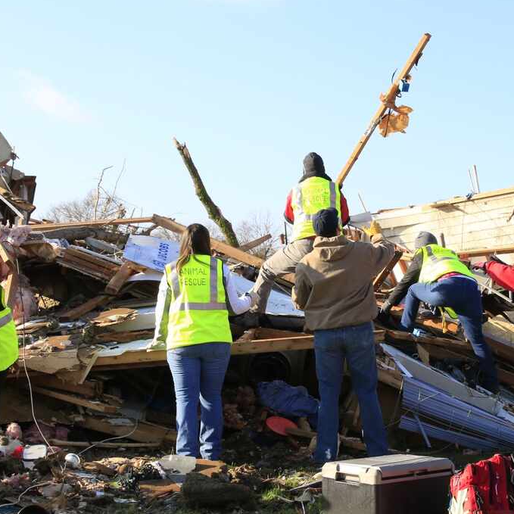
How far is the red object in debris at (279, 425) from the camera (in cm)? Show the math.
Endpoints: (268, 417), (296, 429)
Real span ≈ 27.8 cm
Span in the image = √((296 - 268)² + (429 - 417)²) = 30 px
Focal length ≈ 870 px
Distance from the camera = focal length × real span / span in the image = 870 × 27.8 / 30 = 806.2 cm
